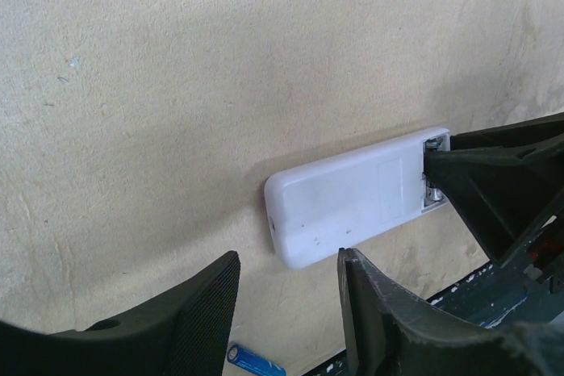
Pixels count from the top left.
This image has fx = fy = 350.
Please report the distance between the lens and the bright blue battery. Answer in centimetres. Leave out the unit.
20.0
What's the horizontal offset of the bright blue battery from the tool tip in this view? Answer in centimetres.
left 3.2
